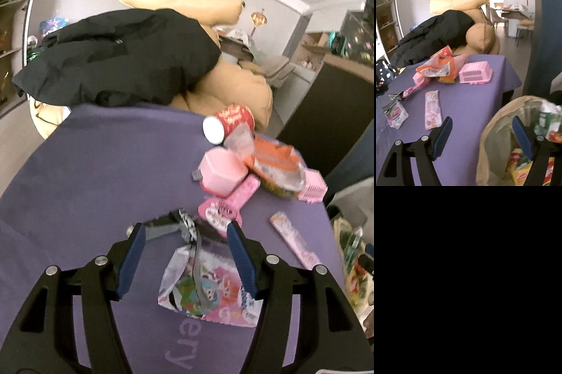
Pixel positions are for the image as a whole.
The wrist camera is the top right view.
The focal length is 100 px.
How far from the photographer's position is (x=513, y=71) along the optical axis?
0.39m

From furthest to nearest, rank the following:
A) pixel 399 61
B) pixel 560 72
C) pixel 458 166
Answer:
1. pixel 399 61
2. pixel 560 72
3. pixel 458 166

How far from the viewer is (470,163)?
127 mm

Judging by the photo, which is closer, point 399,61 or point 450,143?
point 450,143

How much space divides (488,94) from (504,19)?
3039mm

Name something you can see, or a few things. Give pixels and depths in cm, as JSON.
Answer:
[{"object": "worktop", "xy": [479, 106], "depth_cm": 20.2}]

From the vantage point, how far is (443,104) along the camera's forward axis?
23.0 cm

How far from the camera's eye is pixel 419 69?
0.28m

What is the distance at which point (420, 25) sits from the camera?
25.01 inches

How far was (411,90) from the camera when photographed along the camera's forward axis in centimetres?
27.8

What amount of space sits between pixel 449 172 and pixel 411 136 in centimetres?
11.3

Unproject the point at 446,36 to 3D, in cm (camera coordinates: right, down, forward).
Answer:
(-14.2, -33.5, 52.6)

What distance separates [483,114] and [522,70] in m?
1.25

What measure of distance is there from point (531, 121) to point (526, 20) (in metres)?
2.19

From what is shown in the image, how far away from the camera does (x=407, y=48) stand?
21.01 inches

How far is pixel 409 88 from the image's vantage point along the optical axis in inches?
11.42

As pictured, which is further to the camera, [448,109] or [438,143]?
[448,109]

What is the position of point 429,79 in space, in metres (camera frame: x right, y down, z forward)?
(-0.129, -0.044, 0.306)
